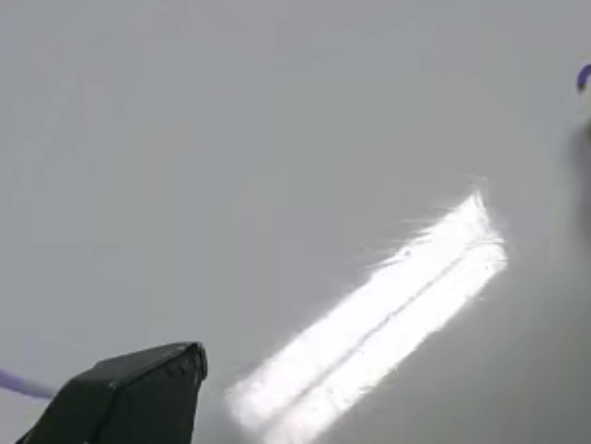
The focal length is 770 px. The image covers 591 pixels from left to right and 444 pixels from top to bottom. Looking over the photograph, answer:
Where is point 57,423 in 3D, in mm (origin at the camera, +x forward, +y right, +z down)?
(73, -22, 19)

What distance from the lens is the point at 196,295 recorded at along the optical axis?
153mm

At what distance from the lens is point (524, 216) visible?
0.17 metres

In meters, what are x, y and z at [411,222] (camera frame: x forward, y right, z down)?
(0.164, 0.025, 0.000)

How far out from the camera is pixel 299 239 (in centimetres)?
15.9

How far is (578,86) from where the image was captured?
7.23 inches

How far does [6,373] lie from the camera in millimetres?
141

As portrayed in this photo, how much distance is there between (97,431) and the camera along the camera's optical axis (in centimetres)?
7.1

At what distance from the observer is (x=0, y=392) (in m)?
0.14

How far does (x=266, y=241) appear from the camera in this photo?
159mm

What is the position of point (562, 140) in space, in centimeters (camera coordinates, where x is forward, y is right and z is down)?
(17.6, 6.3, -1.9)

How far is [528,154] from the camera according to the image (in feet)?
0.57
